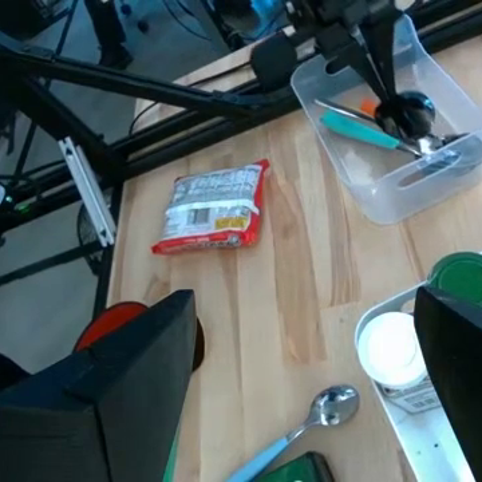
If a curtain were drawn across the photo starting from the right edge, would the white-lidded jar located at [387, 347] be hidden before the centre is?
yes
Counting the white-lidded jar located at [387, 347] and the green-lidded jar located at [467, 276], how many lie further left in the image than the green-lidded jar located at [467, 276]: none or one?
one
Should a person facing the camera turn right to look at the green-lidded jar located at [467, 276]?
no
